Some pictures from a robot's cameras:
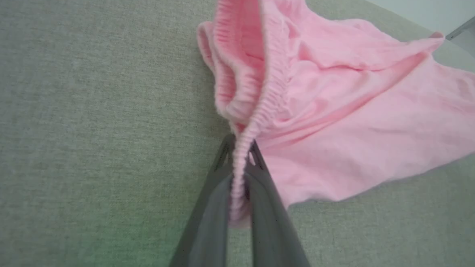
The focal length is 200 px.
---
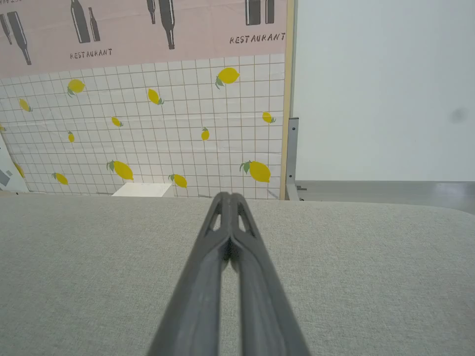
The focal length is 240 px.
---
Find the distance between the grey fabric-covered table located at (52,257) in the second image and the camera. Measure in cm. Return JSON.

{"result_cm": 32.7}

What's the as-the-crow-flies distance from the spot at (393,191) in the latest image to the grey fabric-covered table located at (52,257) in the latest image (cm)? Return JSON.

{"result_cm": 123.7}

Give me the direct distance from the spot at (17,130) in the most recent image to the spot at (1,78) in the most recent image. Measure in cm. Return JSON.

{"result_cm": 22.5}

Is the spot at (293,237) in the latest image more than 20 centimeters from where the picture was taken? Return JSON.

{"result": true}

